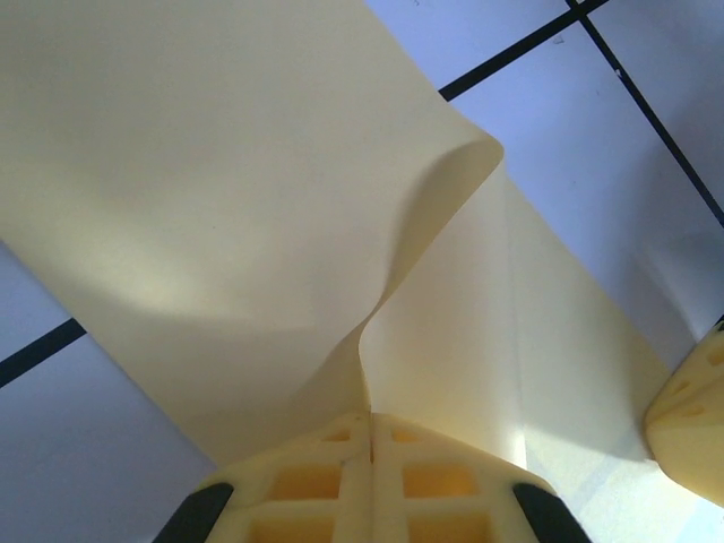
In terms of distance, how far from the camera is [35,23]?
0.092 meters

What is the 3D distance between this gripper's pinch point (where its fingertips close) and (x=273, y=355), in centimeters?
2.6

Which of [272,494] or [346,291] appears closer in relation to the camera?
[272,494]

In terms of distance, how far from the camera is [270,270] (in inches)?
3.83

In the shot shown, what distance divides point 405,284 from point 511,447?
0.144ft

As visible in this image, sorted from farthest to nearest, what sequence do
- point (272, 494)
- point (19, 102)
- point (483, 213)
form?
point (483, 213) → point (19, 102) → point (272, 494)

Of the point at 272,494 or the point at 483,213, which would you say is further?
the point at 483,213

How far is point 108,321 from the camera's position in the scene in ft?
0.285

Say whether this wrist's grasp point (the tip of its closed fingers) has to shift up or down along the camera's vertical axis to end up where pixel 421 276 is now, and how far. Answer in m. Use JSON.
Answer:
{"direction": "up", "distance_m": 0.034}

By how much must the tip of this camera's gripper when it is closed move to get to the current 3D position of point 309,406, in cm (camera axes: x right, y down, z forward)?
(-1.2, -0.6, 0.1)

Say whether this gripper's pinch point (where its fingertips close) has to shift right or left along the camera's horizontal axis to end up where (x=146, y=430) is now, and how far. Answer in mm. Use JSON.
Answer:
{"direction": "left", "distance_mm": 43}

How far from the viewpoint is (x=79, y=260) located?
0.286ft

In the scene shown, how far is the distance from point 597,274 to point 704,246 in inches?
1.67

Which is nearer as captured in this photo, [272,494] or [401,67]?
[272,494]

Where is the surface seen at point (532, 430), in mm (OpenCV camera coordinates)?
(42, 38, 108)

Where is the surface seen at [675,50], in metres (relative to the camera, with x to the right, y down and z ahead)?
(0.104, -0.073, 0.146)

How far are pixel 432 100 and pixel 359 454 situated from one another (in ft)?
0.290

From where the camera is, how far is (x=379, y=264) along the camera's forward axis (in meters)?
0.104

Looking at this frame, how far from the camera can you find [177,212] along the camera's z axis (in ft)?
0.308

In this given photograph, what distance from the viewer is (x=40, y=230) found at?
8.6cm

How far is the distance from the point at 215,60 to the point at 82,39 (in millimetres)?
27

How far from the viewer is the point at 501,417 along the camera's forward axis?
0.332ft

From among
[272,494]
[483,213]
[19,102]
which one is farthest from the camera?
[483,213]

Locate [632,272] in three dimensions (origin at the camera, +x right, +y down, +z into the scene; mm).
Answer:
(77, -1, 125)

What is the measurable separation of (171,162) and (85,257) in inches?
1.02

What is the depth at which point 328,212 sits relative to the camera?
0.103 meters
